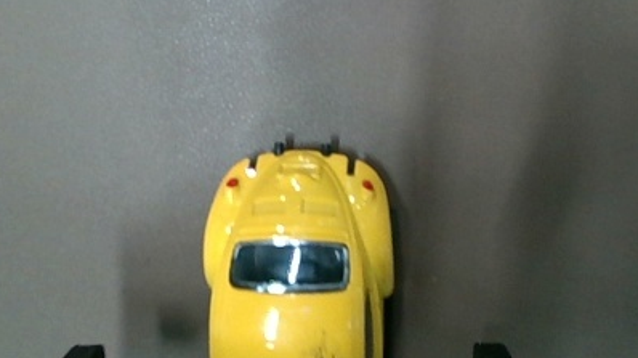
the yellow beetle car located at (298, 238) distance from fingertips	49 mm.
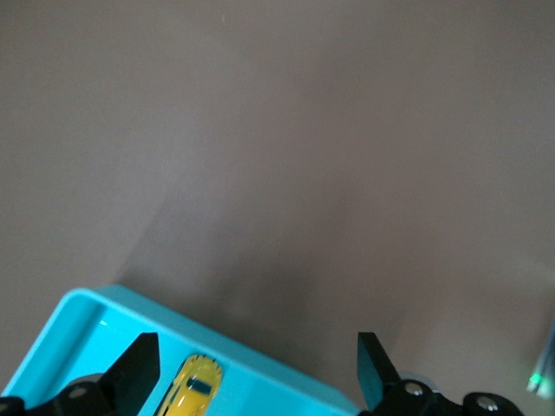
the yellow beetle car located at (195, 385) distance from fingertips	208 mm.
